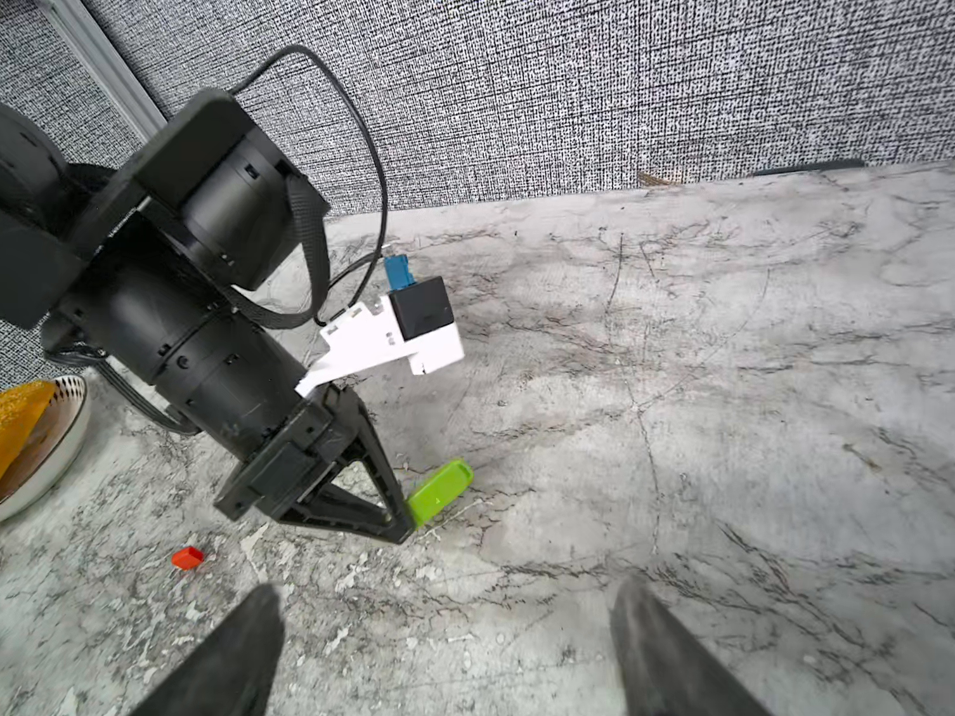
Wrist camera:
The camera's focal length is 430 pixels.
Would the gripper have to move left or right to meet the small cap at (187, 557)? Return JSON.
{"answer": "left"}
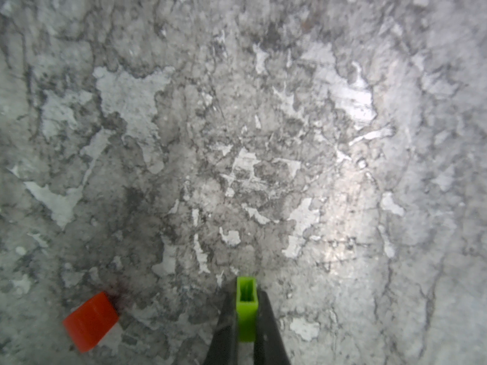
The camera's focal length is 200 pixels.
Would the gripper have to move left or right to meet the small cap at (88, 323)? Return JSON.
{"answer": "left"}
